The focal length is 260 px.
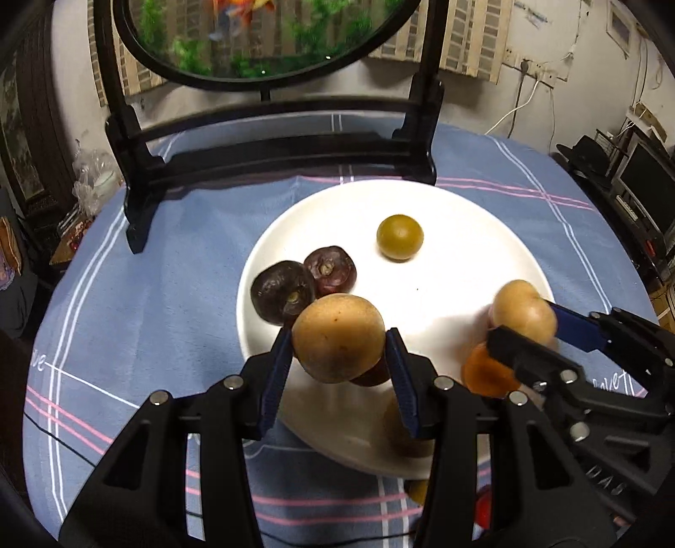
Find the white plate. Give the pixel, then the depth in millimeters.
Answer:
(443, 219), 240 millimeters

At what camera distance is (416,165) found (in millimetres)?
273

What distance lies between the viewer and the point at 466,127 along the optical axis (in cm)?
83.1

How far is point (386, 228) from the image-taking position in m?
0.205

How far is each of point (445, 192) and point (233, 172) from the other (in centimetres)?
23.4

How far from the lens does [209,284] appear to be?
0.657 ft

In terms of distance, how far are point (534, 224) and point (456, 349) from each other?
0.218 metres

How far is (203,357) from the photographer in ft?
0.521

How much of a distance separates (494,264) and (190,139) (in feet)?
1.617

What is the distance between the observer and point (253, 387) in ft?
0.251

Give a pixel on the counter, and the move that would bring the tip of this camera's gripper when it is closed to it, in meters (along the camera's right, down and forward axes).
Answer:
[126, 304], offset (-0.201, 0.001, 0.054)

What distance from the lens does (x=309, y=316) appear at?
114 millimetres

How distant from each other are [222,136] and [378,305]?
1.231 feet

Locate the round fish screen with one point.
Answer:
(262, 38)

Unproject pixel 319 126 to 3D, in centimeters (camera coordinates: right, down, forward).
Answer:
(-3.0, -23.3, 38.4)

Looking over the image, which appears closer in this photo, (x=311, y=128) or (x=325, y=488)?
(x=325, y=488)

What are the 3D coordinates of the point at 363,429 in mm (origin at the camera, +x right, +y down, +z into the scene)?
(16, 98, 134)

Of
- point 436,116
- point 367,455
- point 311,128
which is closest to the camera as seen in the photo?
point 367,455

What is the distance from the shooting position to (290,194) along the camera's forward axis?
0.276 meters

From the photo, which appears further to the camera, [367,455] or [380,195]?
[380,195]
